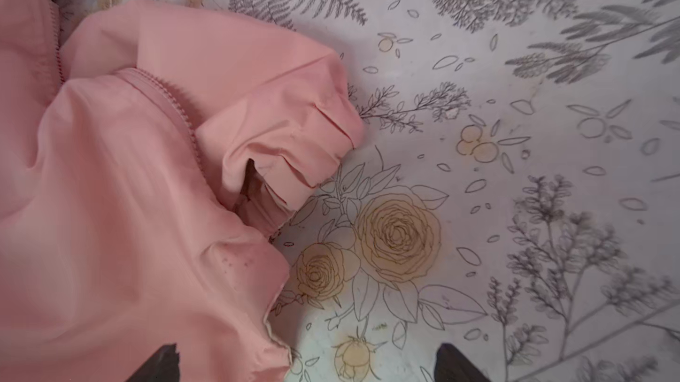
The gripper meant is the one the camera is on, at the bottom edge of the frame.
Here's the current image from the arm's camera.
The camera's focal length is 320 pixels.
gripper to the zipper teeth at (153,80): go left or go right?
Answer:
left
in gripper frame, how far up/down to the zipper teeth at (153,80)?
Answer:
up: 0.059 m
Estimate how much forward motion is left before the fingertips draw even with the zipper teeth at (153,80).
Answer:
roughly 0.109 m
